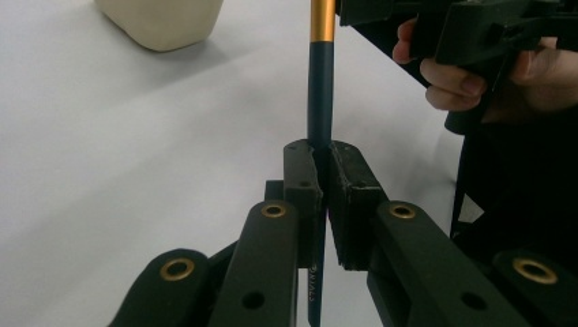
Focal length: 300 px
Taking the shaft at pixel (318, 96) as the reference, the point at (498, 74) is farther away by 98 mm.
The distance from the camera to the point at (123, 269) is 152 mm.
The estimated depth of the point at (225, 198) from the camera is 204 mm.
